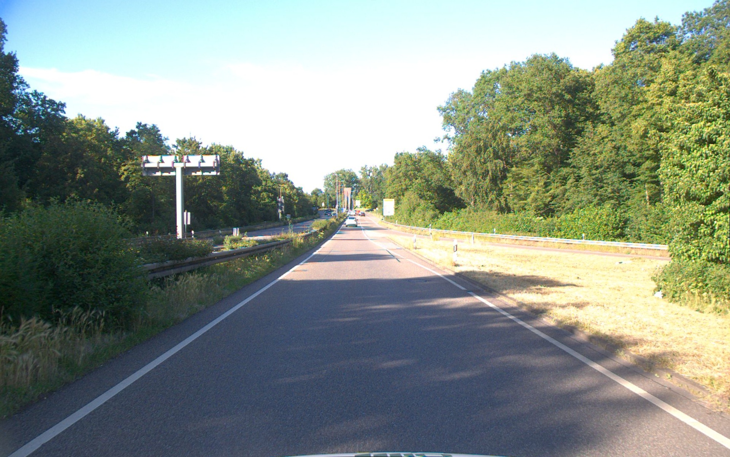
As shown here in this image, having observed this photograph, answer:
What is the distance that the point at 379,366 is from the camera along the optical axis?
6867 millimetres

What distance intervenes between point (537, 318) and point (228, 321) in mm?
5258

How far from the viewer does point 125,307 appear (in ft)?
27.5

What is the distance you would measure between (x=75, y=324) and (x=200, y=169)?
4092 cm

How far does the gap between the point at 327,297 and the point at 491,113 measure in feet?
226

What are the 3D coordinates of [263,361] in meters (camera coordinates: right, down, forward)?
(-1.24, 1.51, 7.12)

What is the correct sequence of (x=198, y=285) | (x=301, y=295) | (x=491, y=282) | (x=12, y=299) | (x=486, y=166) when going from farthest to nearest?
(x=486, y=166)
(x=491, y=282)
(x=301, y=295)
(x=198, y=285)
(x=12, y=299)

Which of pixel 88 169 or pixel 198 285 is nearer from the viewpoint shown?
pixel 198 285

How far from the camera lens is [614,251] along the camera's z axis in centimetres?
4632

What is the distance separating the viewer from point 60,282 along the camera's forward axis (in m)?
7.54

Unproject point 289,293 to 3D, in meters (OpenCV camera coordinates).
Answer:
(-1.88, 1.49, 14.10)

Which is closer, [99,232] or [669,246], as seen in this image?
[99,232]

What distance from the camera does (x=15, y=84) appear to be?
62.4 meters

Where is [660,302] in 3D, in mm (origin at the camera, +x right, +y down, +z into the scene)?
(6666, 1701, 14123)

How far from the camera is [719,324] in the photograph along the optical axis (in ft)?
35.5

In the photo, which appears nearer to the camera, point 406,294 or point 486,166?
point 406,294

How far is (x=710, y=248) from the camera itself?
13.9 meters

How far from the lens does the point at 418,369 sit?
6.74 m

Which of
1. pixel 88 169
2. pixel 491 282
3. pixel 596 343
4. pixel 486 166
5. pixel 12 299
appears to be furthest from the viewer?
pixel 486 166

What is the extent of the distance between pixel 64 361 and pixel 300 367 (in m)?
2.53

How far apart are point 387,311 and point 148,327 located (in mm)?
4213

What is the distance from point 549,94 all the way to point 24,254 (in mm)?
70086

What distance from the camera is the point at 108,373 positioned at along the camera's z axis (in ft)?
21.4
